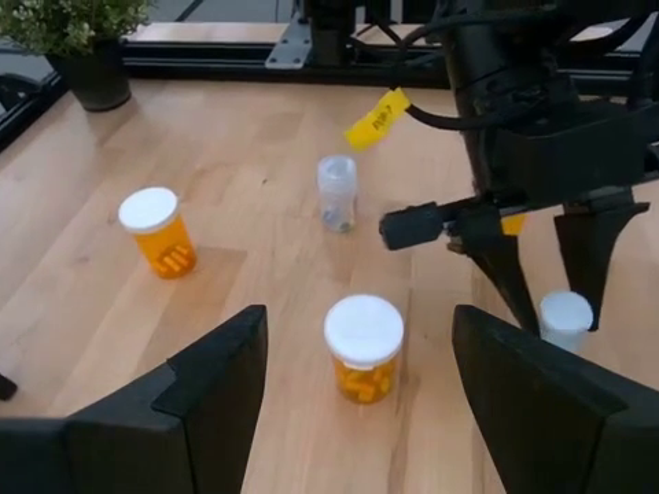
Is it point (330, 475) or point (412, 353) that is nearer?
point (330, 475)

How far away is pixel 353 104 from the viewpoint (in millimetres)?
532

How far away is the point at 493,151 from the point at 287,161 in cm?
25.9

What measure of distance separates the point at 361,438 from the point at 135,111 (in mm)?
483

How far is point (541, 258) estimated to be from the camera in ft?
1.187

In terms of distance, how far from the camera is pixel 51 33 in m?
0.441

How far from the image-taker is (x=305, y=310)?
342 millimetres

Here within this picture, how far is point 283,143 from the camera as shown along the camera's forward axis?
1.600 ft

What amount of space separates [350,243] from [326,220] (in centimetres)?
3.2

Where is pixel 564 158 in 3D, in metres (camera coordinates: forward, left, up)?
(0.198, -0.103, 0.039)

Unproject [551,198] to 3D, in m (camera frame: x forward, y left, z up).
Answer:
(0.209, -0.103, 0.023)

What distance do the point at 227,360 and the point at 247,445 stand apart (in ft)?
0.078

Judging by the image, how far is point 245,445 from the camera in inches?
3.40

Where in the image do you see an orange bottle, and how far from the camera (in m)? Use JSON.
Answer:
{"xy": [364, 349], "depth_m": 0.245}

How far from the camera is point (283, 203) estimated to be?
42.4 cm

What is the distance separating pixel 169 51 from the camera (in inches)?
24.60

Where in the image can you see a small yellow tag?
(375, 117)

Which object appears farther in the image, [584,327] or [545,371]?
[584,327]

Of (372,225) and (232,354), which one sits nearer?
(232,354)
